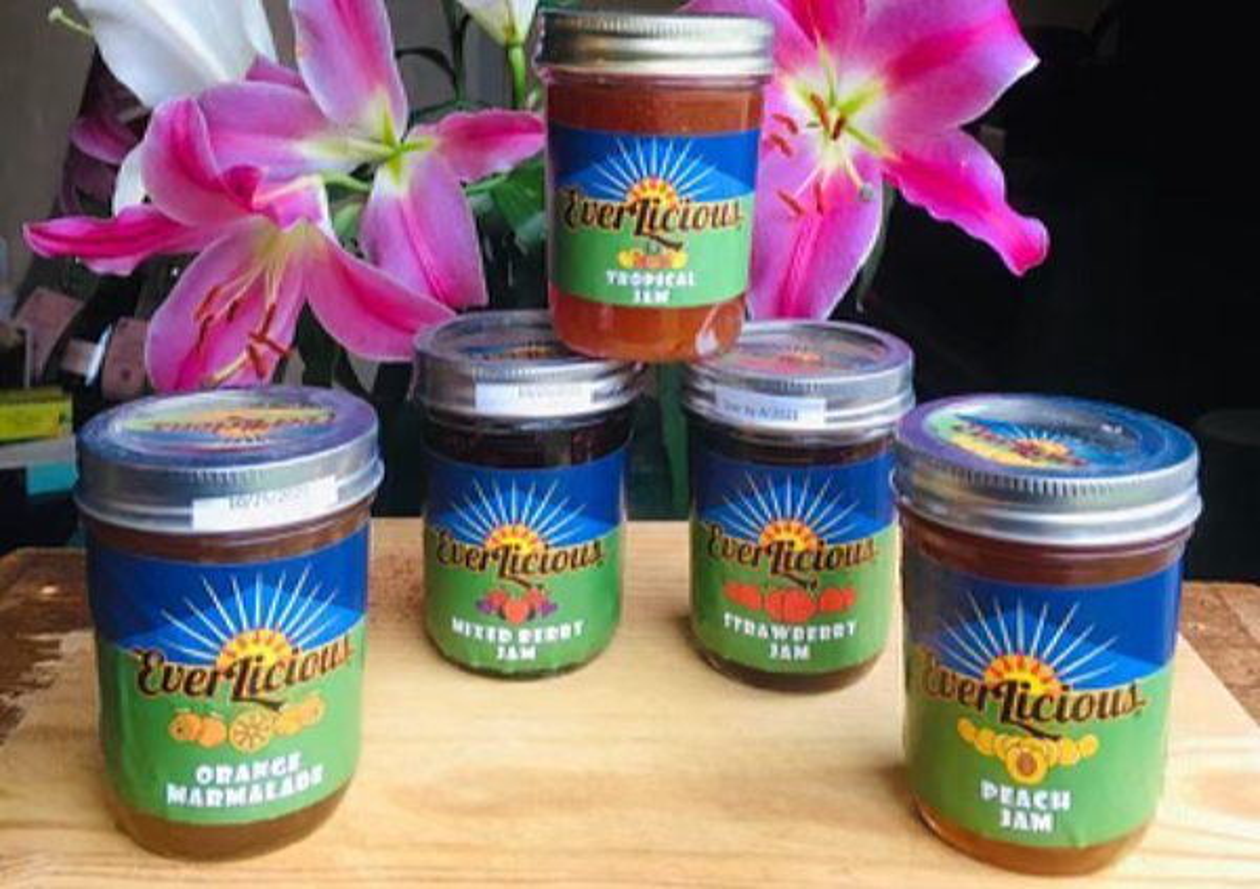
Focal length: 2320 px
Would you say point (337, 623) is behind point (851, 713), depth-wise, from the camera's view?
no
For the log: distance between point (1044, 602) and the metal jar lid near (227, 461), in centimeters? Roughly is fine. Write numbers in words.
twenty centimetres
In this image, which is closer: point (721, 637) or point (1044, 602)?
point (1044, 602)
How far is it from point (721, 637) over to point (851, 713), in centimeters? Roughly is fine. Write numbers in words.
four centimetres
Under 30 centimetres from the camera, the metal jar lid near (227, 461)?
no
